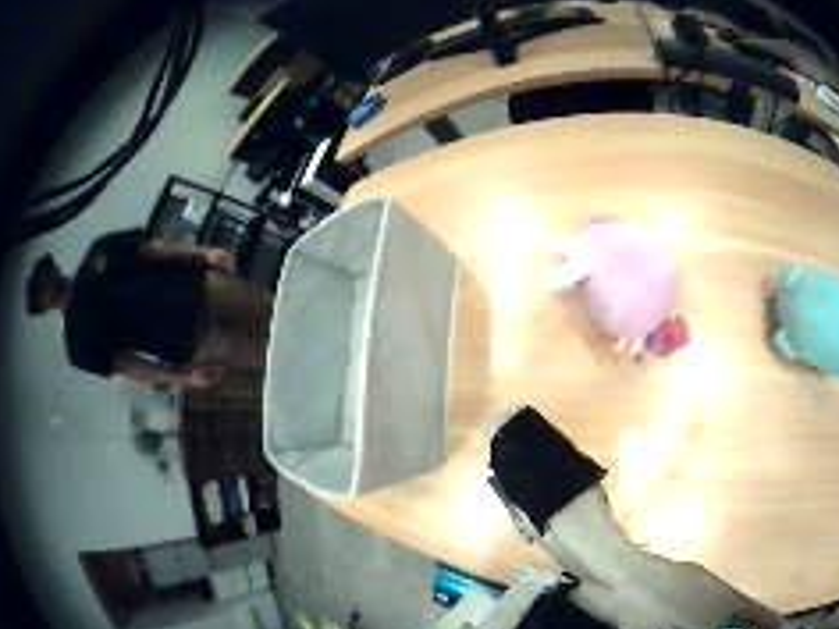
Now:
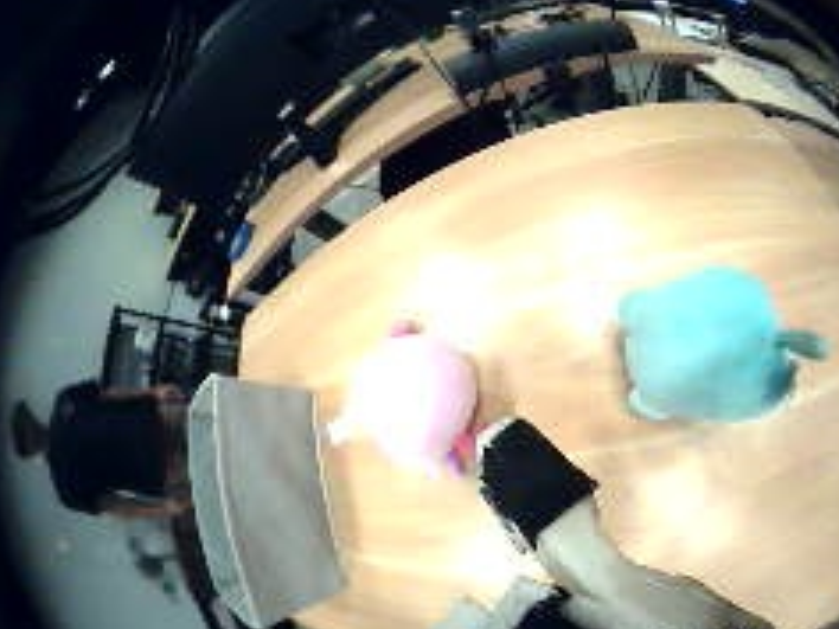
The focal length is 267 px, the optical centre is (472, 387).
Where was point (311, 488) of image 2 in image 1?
[442, 350]
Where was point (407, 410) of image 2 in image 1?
[652, 276]
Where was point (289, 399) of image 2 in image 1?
[442, 255]
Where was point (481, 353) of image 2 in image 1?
[670, 266]
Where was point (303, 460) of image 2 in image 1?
[443, 318]
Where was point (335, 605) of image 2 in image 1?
[412, 488]
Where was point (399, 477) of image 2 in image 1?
[561, 355]
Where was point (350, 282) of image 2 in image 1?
[524, 169]
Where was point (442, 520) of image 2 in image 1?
[599, 403]
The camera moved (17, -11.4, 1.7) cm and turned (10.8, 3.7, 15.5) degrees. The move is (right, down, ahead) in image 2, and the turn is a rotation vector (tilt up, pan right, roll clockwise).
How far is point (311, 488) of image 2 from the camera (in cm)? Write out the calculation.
In image 1: (442, 350)
Lens distortion: too large to triangulate
Estimated depth ≈ 34.1 cm
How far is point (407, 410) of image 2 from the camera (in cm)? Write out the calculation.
In image 1: (652, 276)
Lens distortion: too large to triangulate
Estimated depth ≈ 20.8 cm
